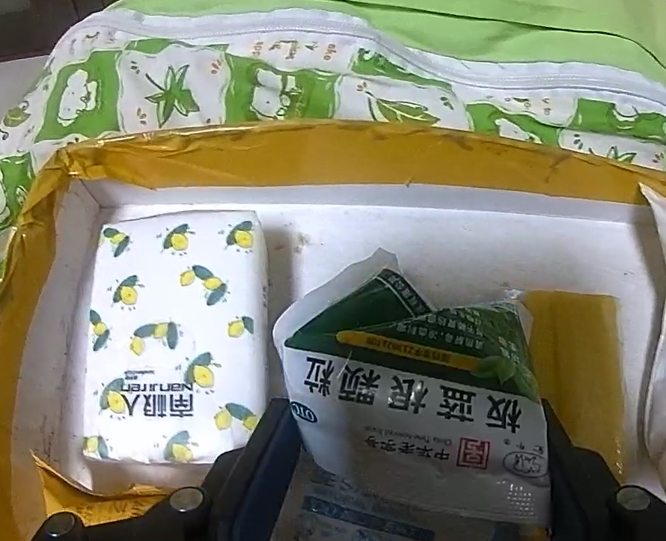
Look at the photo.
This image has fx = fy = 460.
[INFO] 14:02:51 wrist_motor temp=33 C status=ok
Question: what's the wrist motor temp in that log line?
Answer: The wrist motor temp is 33 C.

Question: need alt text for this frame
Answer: A gripper at a green and white packet with Chinese text, inside a white box edged with brown tape, beside a lemon-print pack.

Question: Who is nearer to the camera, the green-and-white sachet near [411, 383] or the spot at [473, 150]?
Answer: The green-and-white sachet near [411, 383]

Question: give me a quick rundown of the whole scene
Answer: A white-lined box with brown tape around its edges holds a white lemon-print pack on the left and a yellowish-brown item on the right. A green and white packet with Chinese text sits between the dark gripper fingers near the bottom. Green and white patterned fabric with a plain green section lies behind the box.

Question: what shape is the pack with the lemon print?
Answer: Rectangular with soft, rounded corners

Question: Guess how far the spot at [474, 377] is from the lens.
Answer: 0.10m

